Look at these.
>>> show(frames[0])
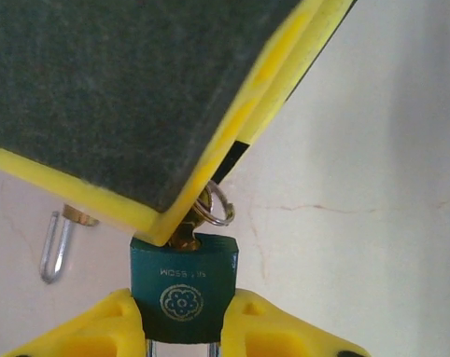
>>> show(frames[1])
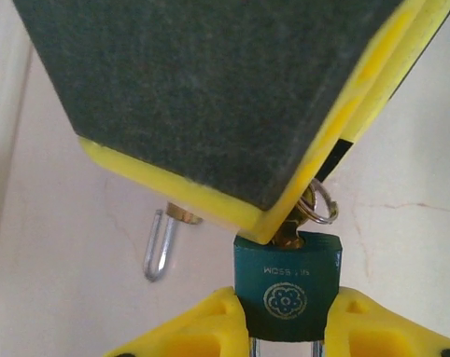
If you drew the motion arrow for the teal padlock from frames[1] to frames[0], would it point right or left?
left

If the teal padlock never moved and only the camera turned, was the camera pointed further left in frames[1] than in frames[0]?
yes

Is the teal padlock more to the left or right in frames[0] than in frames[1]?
left

